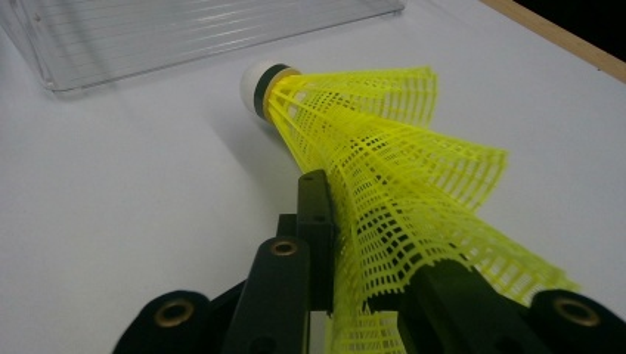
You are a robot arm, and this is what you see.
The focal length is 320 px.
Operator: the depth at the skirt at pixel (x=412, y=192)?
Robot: Depth: 79 mm.
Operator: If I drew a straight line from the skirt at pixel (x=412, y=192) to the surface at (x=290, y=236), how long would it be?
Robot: It comes to 32 mm.
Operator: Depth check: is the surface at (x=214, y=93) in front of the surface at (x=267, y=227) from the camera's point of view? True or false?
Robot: false
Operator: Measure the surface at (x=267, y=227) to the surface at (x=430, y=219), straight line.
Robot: Estimated: 78 mm.
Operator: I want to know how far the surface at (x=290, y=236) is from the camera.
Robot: Its depth is about 74 mm.
